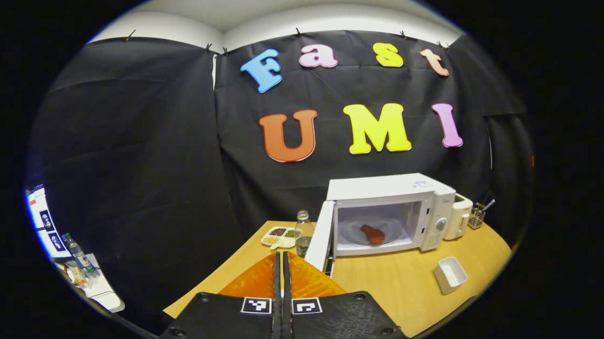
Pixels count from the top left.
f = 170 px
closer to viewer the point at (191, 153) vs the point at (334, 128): point at (191, 153)
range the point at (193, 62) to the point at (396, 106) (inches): 45.7
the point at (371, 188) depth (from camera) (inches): 18.6
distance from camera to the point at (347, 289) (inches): 12.6
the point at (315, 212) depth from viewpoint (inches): 32.4
